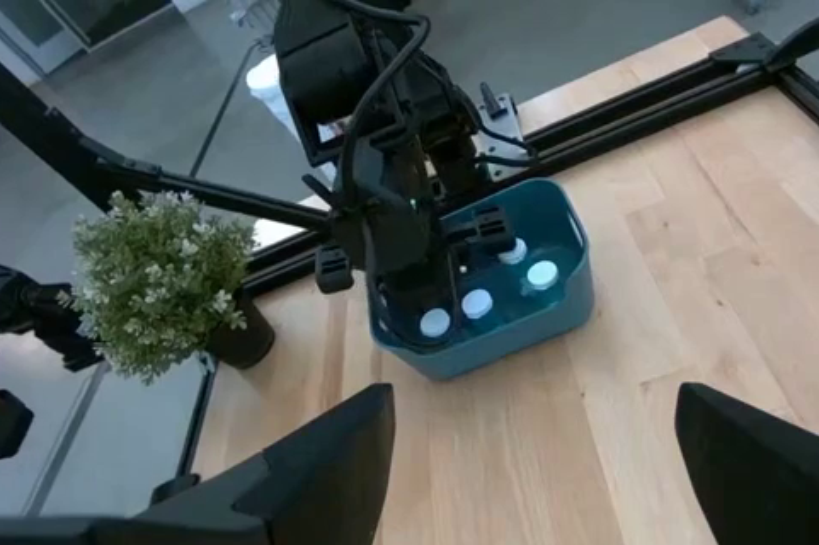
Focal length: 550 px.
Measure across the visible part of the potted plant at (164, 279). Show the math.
Actual size: about 17.6 cm
Endpoints: (151, 194), (178, 362)
Size in the image = sqrt((178 - 151)^2 + (362 - 194)^2) = 170 px
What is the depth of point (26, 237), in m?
3.013
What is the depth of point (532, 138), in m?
0.675
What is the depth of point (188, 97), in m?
3.761
